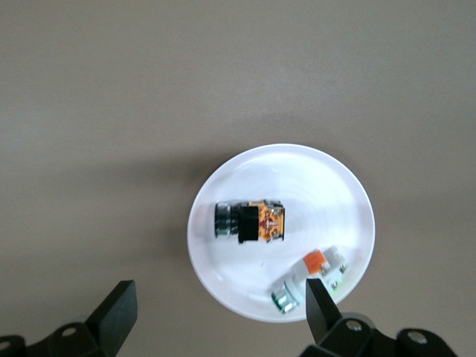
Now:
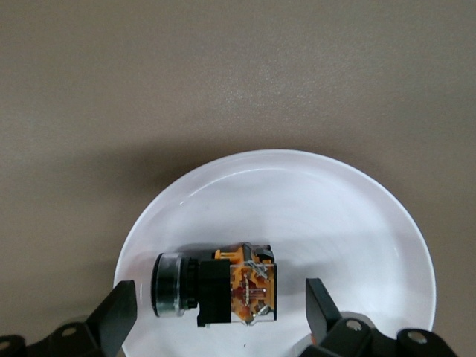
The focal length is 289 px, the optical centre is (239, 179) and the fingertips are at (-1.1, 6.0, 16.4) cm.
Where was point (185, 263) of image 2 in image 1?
[232, 208]
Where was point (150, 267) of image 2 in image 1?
[209, 212]
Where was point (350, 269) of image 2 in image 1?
[327, 217]
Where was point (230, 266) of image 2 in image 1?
[258, 209]
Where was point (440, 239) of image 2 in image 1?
[381, 201]
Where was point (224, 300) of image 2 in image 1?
[255, 227]
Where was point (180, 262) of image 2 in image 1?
[229, 207]
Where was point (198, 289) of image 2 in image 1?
[240, 221]
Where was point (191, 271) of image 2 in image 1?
[236, 212]
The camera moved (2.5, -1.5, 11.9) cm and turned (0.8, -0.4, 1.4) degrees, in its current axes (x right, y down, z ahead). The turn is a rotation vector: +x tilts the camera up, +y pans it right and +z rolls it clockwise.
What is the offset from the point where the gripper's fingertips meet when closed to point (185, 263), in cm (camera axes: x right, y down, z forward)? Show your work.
Same point in image 1: (232, 208)
Lens distortion: small
Corrected for the turn = (232, 208) rotated by (-0.8, 0.4, -1.4) degrees = (235, 212)
Shift in y = 212 − 263 = -51 px
Pixels from centre = 212 − 179 = 33 px
Depth = (focal length × move down − pixels from centre × move ahead) ÷ shift = (289 × (-1.5) − 33 × 11.9) ÷ (-51) = (-433.5 − 392.7) ÷ (-51) = -826.2 ÷ (-51) = 16.2 cm
Right of the camera = (x − centre x) × depth ÷ focal length = (185 − 239) × 16.2 ÷ 289 = -3.0 cm
Down from the camera = (y − centre y) × depth ÷ focal length = (263 − 179) × 16.2 ÷ 289 = 4.7 cm
Offset = (right, down, depth) − fingertips = (-3.0, 4.7, 16.2) − (-1.1, 6.0, 16.4) = (-1.9, -1.3, -0.2) cm
If I closed now, would that point be between the fingertips? maybe
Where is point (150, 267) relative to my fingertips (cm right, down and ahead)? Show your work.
Same point in image 1: (209, 212)
Lens distortion: small
Corrected for the turn = (209, 212) rotated by (-0.8, 0.4, -1.4) degrees = (212, 217)
Shift in x = 212 − 150 = 62 px
Pixels from centre = 212 − 239 = -27 px
Depth = (focal length × move right − pixels from centre × move ahead) ÷ shift = (289 × 2.5 − (-27) × 11.9) ÷ 62 = (722.5 − (-321.3)) ÷ 62 = 1043.8 ÷ 62 = 16.8 cm
Right of the camera = (x − centre x) × depth ÷ focal length = (150 − 239) × 16.8 ÷ 289 = -5.2 cm
Down from the camera = (y − centre y) × depth ÷ focal length = (267 − 179) × 16.8 ÷ 289 = 5.1 cm
Offset = (right, down, depth) − fingertips = (-5.2, 5.1, 16.8) − (-1.1, 6.0, 16.4) = (-4.1, -0.9, 0.4) cm
If I closed now, would that point be between the fingertips? maybe
